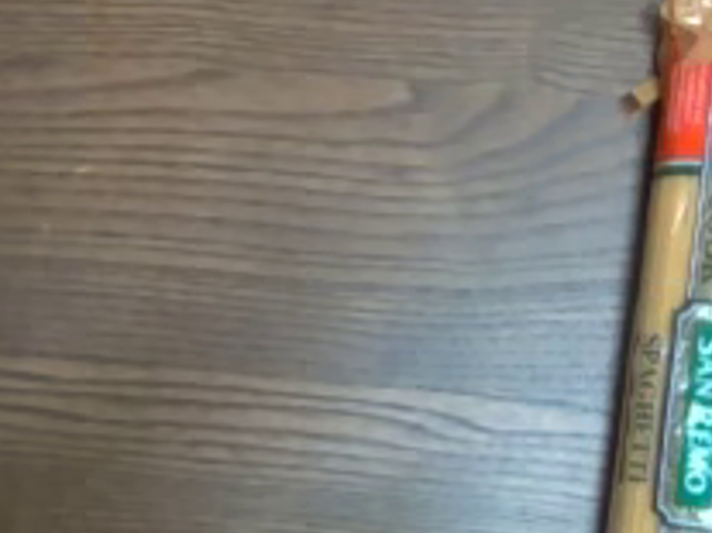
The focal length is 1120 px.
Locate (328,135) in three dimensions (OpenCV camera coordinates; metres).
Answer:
(-0.012, -0.051, 0.450)

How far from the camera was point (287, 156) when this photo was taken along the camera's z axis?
0.449m

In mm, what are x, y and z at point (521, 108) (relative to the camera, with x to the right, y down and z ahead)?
(65, -62, 451)

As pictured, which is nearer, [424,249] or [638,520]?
[638,520]

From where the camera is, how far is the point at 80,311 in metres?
0.438

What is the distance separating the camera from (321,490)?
1.387 ft

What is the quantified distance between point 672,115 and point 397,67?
10.8 centimetres

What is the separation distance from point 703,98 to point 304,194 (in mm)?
155

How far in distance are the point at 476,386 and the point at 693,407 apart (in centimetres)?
8.0

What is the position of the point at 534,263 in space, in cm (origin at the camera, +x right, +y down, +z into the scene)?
(6.9, -0.1, 43.9)

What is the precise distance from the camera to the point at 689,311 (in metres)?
0.407

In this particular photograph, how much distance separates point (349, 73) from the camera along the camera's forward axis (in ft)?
1.493

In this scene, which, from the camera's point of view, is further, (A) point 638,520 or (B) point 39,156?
(B) point 39,156

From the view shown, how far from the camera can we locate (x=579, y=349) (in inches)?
17.00

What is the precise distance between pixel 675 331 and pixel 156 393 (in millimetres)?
196

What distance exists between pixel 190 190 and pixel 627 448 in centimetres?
19.5

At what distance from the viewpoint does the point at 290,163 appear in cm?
44.8

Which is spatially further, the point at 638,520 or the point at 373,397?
the point at 373,397

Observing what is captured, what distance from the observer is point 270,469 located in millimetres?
425

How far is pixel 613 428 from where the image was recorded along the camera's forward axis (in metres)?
0.425
